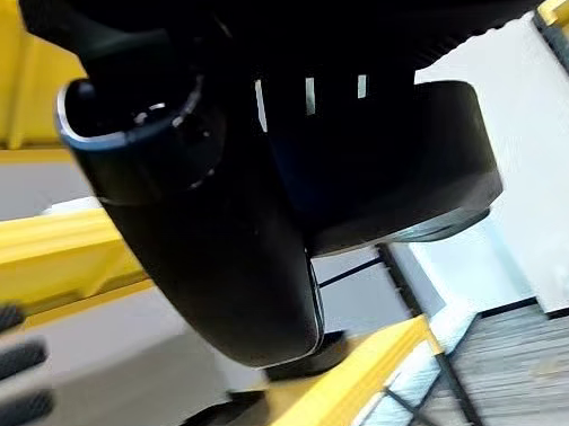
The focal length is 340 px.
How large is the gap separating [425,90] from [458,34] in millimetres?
31

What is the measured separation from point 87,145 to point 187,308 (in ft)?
0.141

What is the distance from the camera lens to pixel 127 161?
0.061 meters

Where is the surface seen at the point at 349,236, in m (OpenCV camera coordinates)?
(0.018, 0.006, 0.095)

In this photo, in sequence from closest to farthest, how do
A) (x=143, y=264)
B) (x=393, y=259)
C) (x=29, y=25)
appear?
(x=29, y=25)
(x=143, y=264)
(x=393, y=259)

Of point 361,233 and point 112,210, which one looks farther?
point 361,233

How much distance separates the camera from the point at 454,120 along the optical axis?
0.091 m

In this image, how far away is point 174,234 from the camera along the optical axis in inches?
2.76

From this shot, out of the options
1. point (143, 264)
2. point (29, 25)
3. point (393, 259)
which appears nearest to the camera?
point (29, 25)

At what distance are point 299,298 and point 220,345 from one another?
0.024 m

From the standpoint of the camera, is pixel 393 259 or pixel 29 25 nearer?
pixel 29 25

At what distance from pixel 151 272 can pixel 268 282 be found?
2.7 cm

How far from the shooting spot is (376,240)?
3.97 inches

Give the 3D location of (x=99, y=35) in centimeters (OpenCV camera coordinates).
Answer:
(-3.0, -3.0, 5.8)

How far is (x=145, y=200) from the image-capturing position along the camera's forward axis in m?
0.065

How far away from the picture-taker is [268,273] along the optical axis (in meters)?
0.080

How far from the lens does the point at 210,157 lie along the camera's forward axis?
0.064m

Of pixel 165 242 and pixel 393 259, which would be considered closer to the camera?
pixel 165 242

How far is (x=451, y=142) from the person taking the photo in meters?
0.091

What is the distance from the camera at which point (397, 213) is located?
0.094 metres

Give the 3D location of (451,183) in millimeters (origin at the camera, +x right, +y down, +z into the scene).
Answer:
(46, -8, 92)

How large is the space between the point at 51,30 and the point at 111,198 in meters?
0.030
